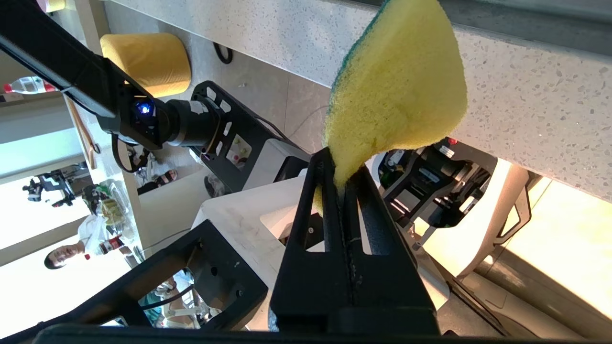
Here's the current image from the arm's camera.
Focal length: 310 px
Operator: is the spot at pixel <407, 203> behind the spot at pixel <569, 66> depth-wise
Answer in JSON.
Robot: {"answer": true}
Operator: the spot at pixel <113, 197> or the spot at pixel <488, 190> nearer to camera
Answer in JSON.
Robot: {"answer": "spot at pixel <488, 190>"}
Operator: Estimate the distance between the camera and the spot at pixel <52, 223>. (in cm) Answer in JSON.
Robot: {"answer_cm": 398.4}
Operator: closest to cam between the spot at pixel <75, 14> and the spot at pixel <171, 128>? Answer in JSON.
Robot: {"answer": "spot at pixel <171, 128>"}
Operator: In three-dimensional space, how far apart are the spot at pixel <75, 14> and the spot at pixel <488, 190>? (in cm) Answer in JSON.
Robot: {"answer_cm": 141.6}
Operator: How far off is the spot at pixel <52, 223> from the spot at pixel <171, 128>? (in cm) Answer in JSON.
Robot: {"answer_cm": 467.9}
